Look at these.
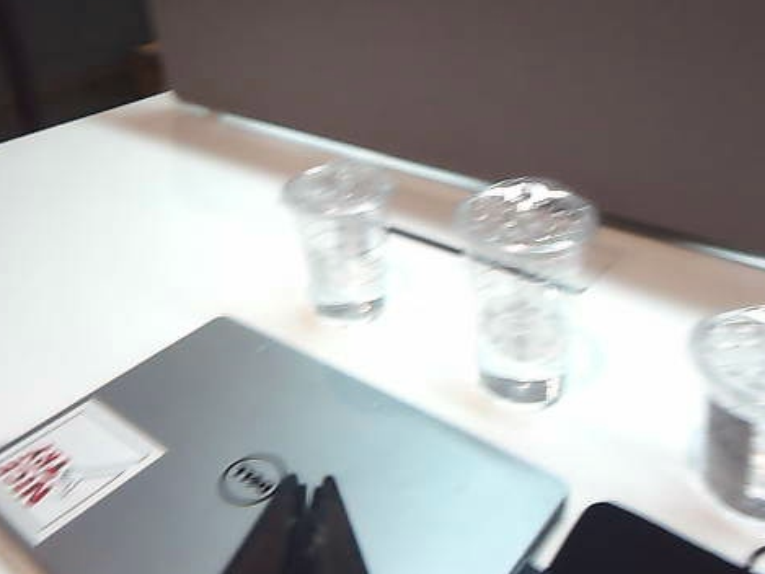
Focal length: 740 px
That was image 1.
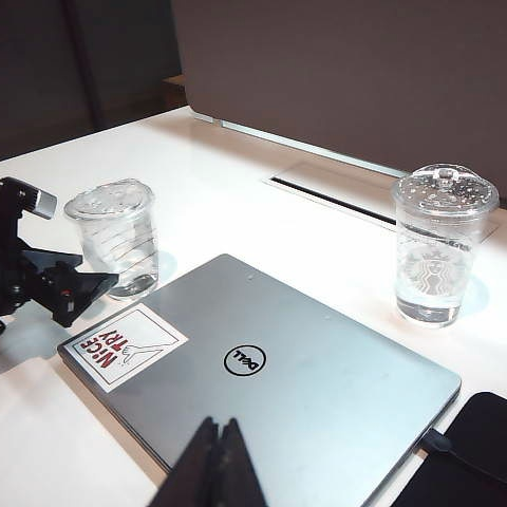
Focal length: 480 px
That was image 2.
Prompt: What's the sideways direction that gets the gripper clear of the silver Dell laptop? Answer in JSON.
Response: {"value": "left"}

